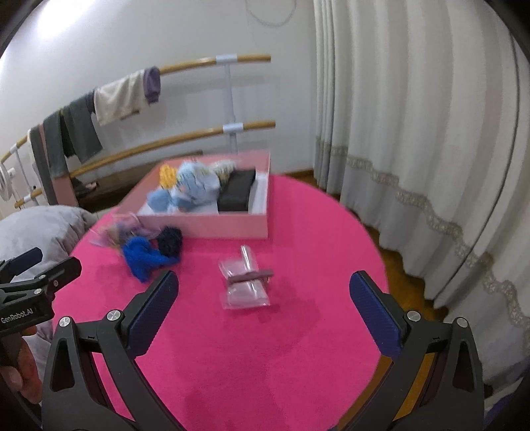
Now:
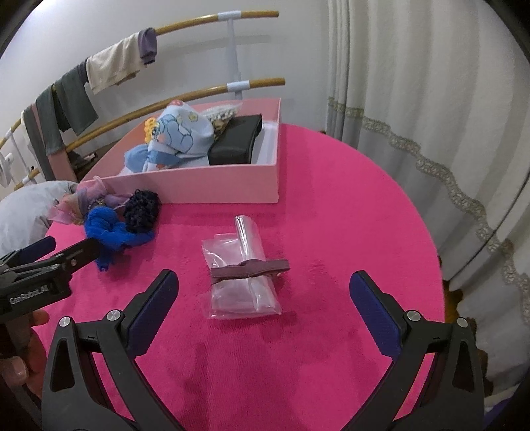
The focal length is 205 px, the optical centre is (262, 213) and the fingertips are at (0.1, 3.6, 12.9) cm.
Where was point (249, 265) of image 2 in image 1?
[250, 274]
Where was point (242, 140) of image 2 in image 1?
[241, 191]
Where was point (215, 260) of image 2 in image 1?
[228, 273]
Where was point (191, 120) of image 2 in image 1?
[203, 175]
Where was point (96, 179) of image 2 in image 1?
[131, 215]
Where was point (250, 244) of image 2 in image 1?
[251, 263]
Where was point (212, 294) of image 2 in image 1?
[228, 293]
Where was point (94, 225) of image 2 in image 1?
[137, 249]
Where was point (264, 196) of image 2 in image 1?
[258, 233]
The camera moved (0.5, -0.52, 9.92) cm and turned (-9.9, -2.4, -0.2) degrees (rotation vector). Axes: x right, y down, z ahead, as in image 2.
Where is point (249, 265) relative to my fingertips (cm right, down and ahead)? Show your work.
In image 1: (250, 274)
Lens distortion: small
Corrected for the turn = (250, 274) rotated by (9.9, 2.4, 0.2) degrees = (259, 237)
Shift in y = 237 - 265 = -28 px
Pixels from centre = 237 - 213 = 24 px
Depth = (focal length × move down - pixels from centre × move ahead) / shift = (205 × (-0.52) - 24 × 9.92) / (-28) = (-106.6 - 238.08) / (-28) = -344.68 / (-28) = 12.3 cm
Right of the camera = (x - centre x) × depth / focal length = (249 - 262) × 12.3 / 205 = -0.8 cm
Down from the camera = (y - centre y) × depth / focal length = (265 - 213) × 12.3 / 205 = 3.1 cm
Offset = (right, down, depth) - fingertips = (-0.8, 3.1, 12.3) - (0.1, 3.6, 12.9) = (-0.9, -0.5, -0.6) cm
Between the fingers? yes
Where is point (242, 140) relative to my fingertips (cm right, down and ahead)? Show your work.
In image 1: (241, 191)
Lens distortion: too large to triangulate
Depth ≈ 25.6 cm
Right of the camera ≈ -2.6 cm
Down from the camera ≈ -9.6 cm
Offset = (right, down, depth) - fingertips = (-2.6, -9.6, 25.6) - (0.1, 3.6, 12.9) = (-2.7, -13.2, 12.7) cm
Between the fingers? no
